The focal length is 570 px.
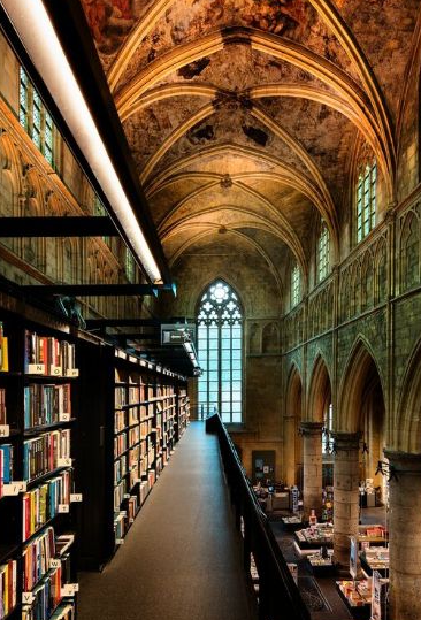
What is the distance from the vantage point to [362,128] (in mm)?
13102

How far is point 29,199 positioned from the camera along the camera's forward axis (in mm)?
8710

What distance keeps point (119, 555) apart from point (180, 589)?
1.50 metres

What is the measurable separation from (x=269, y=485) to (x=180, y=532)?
21.3 meters

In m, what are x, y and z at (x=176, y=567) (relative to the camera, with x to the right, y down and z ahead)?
(-0.38, 2.86, 6.46)

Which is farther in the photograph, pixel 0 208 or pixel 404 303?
pixel 404 303

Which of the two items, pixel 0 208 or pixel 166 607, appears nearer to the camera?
pixel 166 607

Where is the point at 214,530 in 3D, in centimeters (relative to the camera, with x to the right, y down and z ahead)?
(6, 307, 806)

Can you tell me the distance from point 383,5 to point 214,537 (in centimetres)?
1014

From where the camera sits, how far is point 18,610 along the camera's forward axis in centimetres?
368

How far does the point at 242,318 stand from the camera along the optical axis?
32172 mm

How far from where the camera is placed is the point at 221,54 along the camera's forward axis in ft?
46.6

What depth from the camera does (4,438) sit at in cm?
372

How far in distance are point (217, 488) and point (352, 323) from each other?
673 centimetres

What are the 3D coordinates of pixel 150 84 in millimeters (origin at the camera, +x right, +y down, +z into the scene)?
(-1373, -5128, 12953)

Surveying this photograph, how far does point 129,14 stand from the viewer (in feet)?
36.9

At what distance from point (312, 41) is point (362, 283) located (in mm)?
5993

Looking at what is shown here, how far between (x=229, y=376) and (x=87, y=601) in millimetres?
26913

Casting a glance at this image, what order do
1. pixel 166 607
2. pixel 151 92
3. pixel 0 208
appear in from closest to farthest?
pixel 166 607 < pixel 0 208 < pixel 151 92

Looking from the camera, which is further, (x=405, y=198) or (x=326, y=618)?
(x=326, y=618)

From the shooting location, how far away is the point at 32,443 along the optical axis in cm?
414

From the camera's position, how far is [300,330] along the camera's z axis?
25397 mm

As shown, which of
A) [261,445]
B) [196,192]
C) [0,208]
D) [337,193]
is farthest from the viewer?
[261,445]
